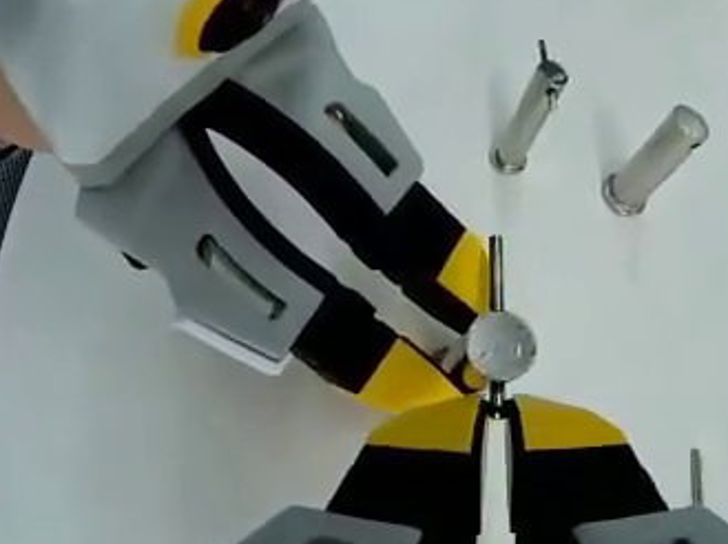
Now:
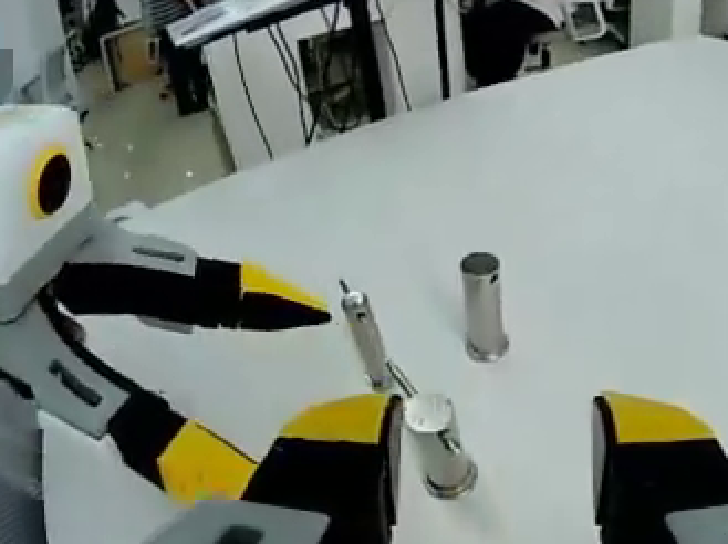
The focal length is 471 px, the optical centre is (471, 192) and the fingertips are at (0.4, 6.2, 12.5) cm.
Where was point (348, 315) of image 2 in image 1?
[539, 83]
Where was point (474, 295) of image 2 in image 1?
[659, 148]
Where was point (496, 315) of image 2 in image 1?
[660, 179]
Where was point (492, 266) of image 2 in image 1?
[698, 134]
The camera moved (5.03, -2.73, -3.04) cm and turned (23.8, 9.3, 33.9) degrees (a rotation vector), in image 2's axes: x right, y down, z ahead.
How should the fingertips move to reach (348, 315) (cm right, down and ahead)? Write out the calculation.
Same point in image 1: (539, 83)
Lens distortion: small
With the camera's turn undone = (539, 83) rotated by (-23.8, -9.3, -33.9) degrees = (451, 274)
Disparity in x = 451 - 348 = 103 px
Pixels from centre = 451 - 471 = -20 px
Depth = (focal length × move right - pixels from centre × move ahead) / disparity = (471 × 5.03 - (-20) × (-3.04)) / 103 = (2369.13 - 60.8) / 103 = 2308.33 / 103 = 22.4 cm
Right of the camera ≈ -6.1 cm
Down from the camera ≈ 6.1 cm
Offset = (right, down, depth) - fingertips = (-6.1, 6.1, 22.4) - (0.4, 6.2, 12.5) = (-6.5, -0.1, 9.9) cm
Between the fingers? no
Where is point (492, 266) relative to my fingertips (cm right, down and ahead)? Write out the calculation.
Same point in image 1: (698, 134)
Lens distortion: too large to triangulate
Estimated depth ≈ 23.3 cm
Right of the camera = (x - centre x) × depth / focal length = (492 - 471) × 23.3 / 471 = 1.0 cm
Down from the camera = (y - centre y) × depth / focal length = (266 - 192) × 23.3 / 471 = 3.7 cm
Offset = (right, down, depth) - fingertips = (1.0, 3.7, 23.3) - (0.4, 6.2, 12.5) = (0.6, -2.5, 10.8) cm
Between the fingers? no
